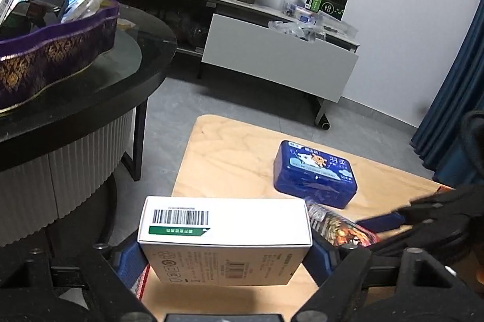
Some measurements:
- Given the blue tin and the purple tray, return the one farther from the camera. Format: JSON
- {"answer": "blue tin"}
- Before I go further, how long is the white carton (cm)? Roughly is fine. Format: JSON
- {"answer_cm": 7}
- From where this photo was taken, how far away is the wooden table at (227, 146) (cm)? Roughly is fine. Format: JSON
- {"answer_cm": 35}
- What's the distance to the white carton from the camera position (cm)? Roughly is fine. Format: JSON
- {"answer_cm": 12}
